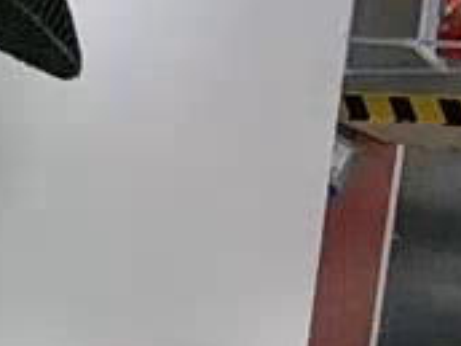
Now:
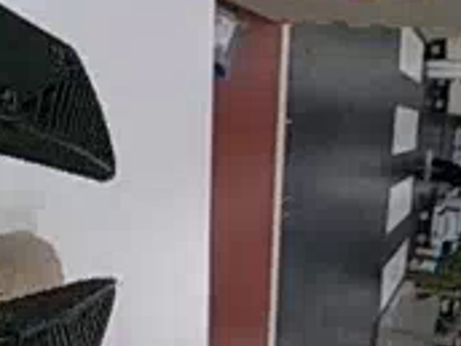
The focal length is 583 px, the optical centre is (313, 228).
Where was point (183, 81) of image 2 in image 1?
[289, 285]
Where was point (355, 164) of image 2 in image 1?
[460, 278]
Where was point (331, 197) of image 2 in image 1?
[432, 310]
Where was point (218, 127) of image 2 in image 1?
[326, 240]
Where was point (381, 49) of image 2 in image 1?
out of view
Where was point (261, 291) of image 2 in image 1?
out of view
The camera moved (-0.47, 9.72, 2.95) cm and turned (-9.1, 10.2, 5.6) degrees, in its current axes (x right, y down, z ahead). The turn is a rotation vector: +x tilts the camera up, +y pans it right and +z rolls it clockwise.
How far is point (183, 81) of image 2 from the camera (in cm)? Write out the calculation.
In image 1: (289, 285)
Lens distortion: small
With the camera's turn undone = (289, 285) rotated by (9.1, -10.2, -5.6) degrees = (185, 200)
Disparity in y = 200 - 81 = 119 px
Pixels from centre = 200 - 228 = -28 px
Depth = (focal length * move down - pixels from centre * move ahead) / disparity = (583 * 9.72 - (-28) * 2.95) / 119 = (5666.76 - (-82.6)) / 119 = 5749.36 / 119 = 48.3 cm
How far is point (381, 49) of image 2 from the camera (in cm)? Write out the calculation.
In image 1: out of view, so can't triangulate
Estimated depth ~ 549.5 cm
